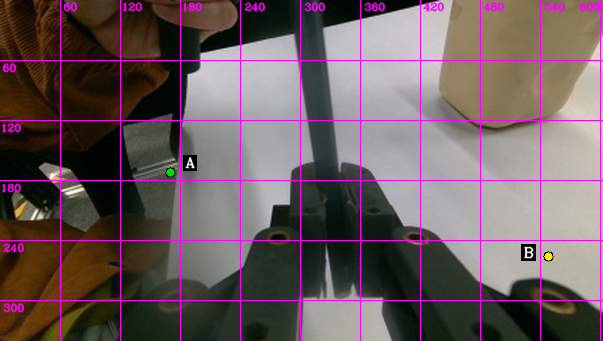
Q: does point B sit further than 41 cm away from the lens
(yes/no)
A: No.
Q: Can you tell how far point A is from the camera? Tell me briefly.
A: Somewhere near 143.4 cm.
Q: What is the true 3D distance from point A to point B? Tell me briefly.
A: Just about 146.5 cm.
